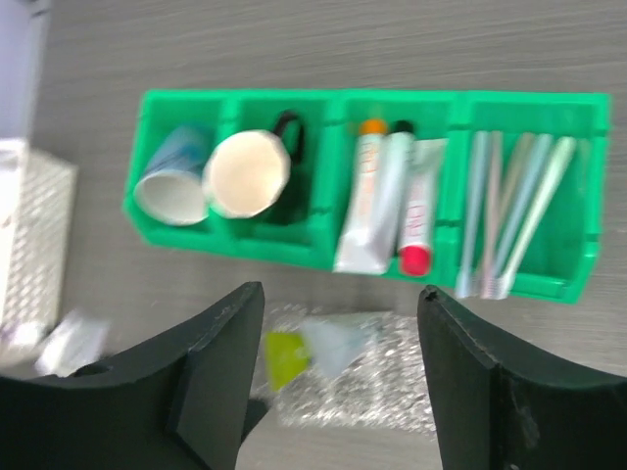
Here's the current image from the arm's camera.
Q: depth of the point at (421,55)
A rough figure will do.
A: From where the picture was taken, the point at (421,55) is about 48 cm away.
Q: Please identify which of the point at (407,70) and the point at (615,331) is nearest the camera.
A: Between the point at (407,70) and the point at (615,331), the lens is nearest to the point at (615,331).
Q: Depth check: which is nearer the camera, the point at (27,78) or the point at (184,278)?
A: Looking at the point at (27,78) and the point at (184,278), the camera sits closer to the point at (184,278).
